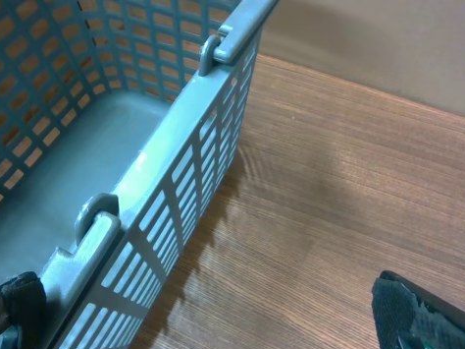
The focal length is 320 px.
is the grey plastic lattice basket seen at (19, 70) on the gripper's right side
No
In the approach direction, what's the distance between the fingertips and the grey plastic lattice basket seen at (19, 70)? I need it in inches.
11.6in
